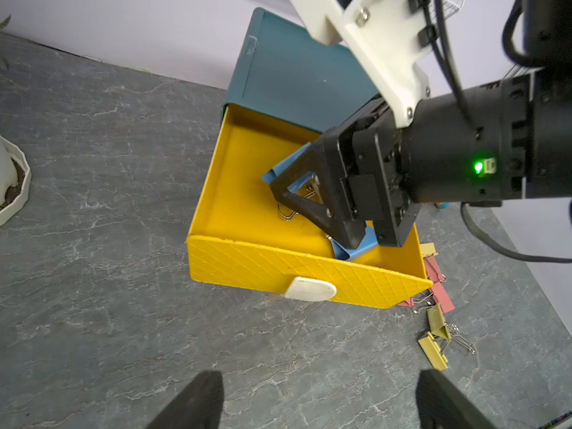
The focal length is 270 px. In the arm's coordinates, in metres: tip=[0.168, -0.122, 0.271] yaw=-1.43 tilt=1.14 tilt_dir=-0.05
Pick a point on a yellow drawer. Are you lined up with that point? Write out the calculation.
Yellow drawer: at (250, 250)
Spot straight below the gripper: (227, 422)
Gap right in the picture ≈ -0.025 m (measured in the arm's xy plane; from this camera angle, the point appears right of the landing spot)
Gap up in the picture ≈ 0.076 m
Picture right, in the arm's axes = (cos(yaw), sin(yaw)) = (cos(-1.43), sin(-1.43)) = (0.140, -0.990)
Picture up, in the arm's axes = (-sin(yaw), cos(yaw)) = (0.990, 0.140)
Move = gap right * picture right + gap up * picture up = -0.025 * (0.140, -0.990) + 0.076 * (0.990, 0.140) = (0.072, 0.035) m
Target = tip + move = (0.168, -0.122) + (0.072, 0.035) = (0.240, -0.087) m
Distance to move = sqrt(0.072^2 + 0.035^2) = 0.080 m
Lined up (within 0.02 m)? 0.080 >= 0.02, so no
